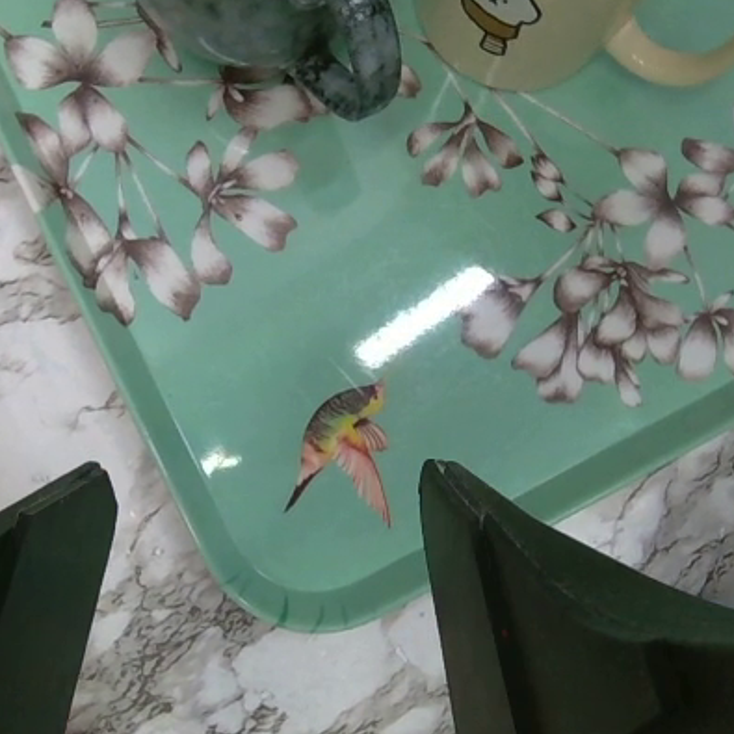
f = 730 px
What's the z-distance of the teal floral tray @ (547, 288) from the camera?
28 cm from the camera.
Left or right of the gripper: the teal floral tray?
Should be right.
